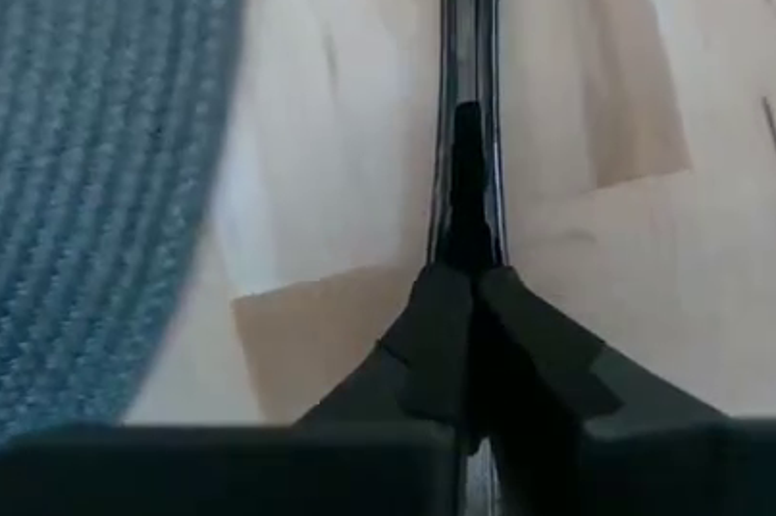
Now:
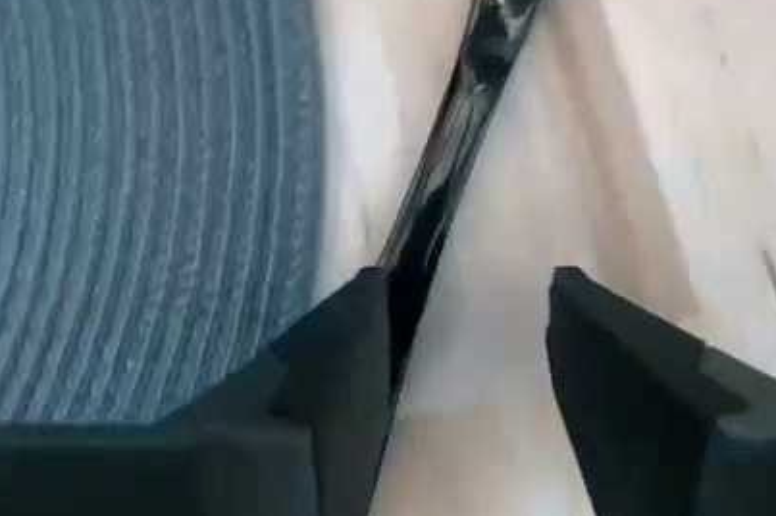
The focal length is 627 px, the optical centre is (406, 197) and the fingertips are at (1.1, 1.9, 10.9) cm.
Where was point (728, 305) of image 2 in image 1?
[722, 159]
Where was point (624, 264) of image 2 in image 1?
[614, 113]
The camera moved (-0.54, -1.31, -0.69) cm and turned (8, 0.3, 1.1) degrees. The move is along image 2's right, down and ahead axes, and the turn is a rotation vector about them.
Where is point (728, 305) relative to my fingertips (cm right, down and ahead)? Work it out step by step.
Same point in image 1: (722, 159)
Lens distortion: small
Without the rotation = (722, 159) rotated by (-8, -0.3, -1.1) degrees = (718, 241)
Shift in y = 241 - 305 = -64 px
Pixels from centre = 241 - 197 = 44 px
Depth = (focal length × move down - pixels from centre × move ahead) / shift = (627 × (-1.31) - 44 × (-0.69)) / (-64) = (-821.37 - (-30.36)) / (-64) = -791.01 / (-64) = 12.4 cm
Right of the camera = (x - centre x) × depth / focal length = (728 - 406) × 12.4 / 627 = 6.4 cm
Down from the camera = (y - centre y) × depth / focal length = (305 - 197) × 12.4 / 627 = 2.1 cm
From the fingertips = (right, down, depth) - fingertips = (6.4, 2.1, 12.4) - (1.1, 1.9, 10.9) = (5.3, 0.2, 1.5) cm
Between the fingers? no
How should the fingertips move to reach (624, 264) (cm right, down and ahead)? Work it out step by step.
Same point in image 1: (614, 113)
Lens distortion: small
Without the rotation = (614, 113) rotated by (-8, -0.3, -1.1) degrees = (608, 197)
Shift in y = 197 - 264 = -67 px
Pixels from centre = 197 - 197 = 0 px
Depth = (focal length × move down - pixels from centre × move ahead) / shift = (627 × (-1.31) - 0 × (-0.69)) / (-67) = (-821.37 - 0) / (-67) = -821.37 / (-67) = 12.3 cm
Right of the camera = (x - centre x) × depth / focal length = (624 - 406) × 12.3 / 627 = 4.3 cm
Down from the camera = (y - centre y) × depth / focal length = (264 - 197) × 12.3 / 627 = 1.3 cm
From the fingertips = (right, down, depth) - fingertips = (4.3, 1.3, 12.3) - (1.1, 1.9, 10.9) = (3.2, -0.6, 1.4) cm
Between the fingers? maybe
